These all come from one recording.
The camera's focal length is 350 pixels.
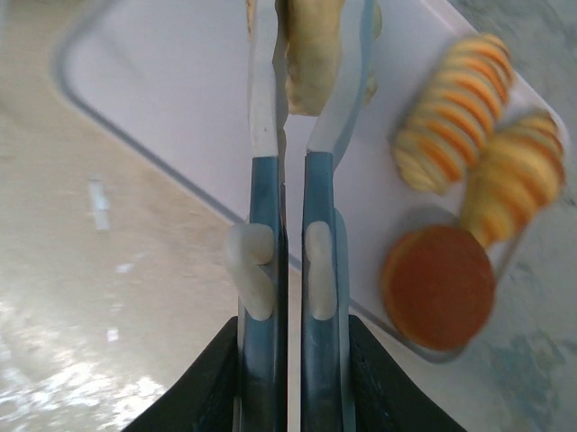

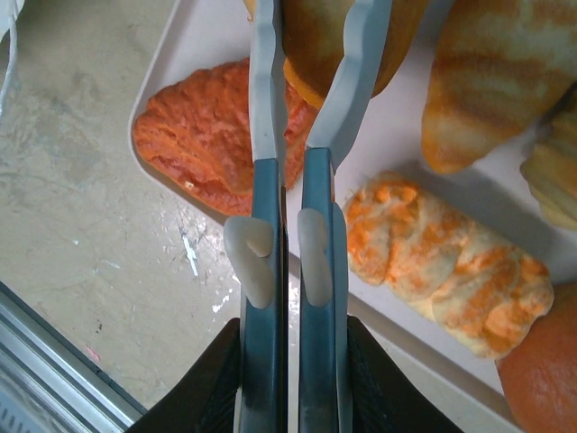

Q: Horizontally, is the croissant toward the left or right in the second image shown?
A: Right
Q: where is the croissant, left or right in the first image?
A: Right
